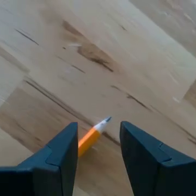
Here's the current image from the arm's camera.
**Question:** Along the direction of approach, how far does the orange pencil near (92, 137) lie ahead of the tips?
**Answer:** 1.2 centimetres in the pointing direction.

